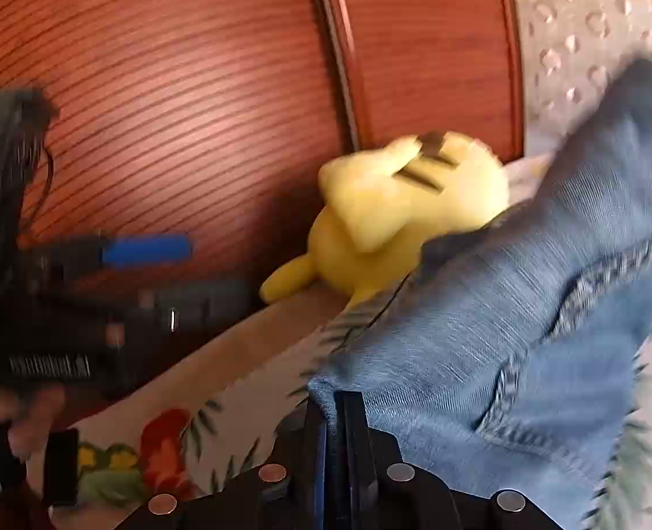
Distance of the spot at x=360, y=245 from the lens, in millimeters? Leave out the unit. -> 502
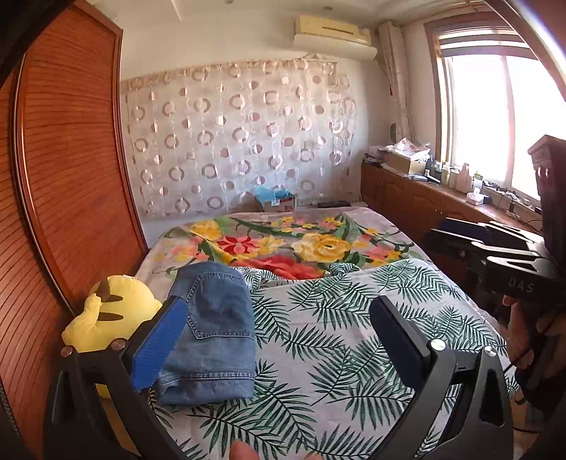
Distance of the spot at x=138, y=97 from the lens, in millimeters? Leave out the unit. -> 1361
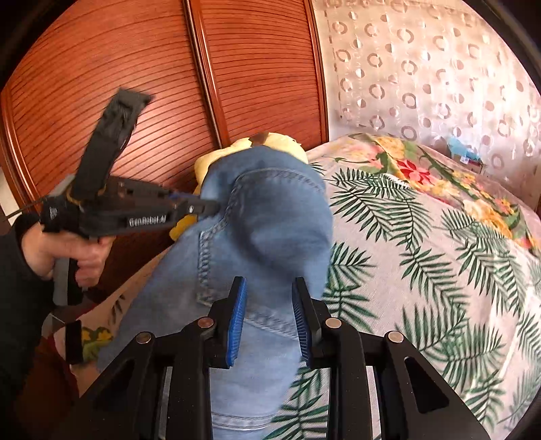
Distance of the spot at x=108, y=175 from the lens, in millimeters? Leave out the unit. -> 127
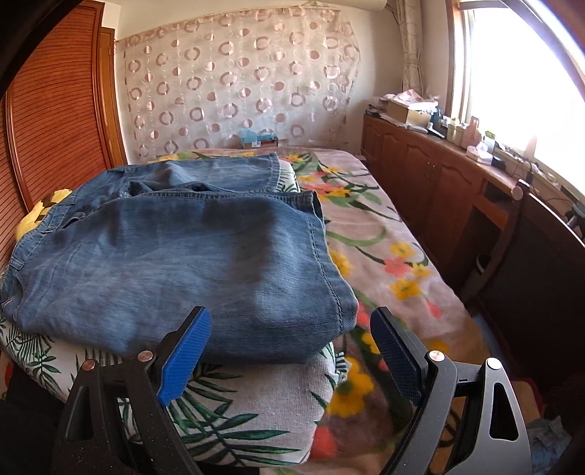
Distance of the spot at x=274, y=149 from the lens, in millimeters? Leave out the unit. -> 1346
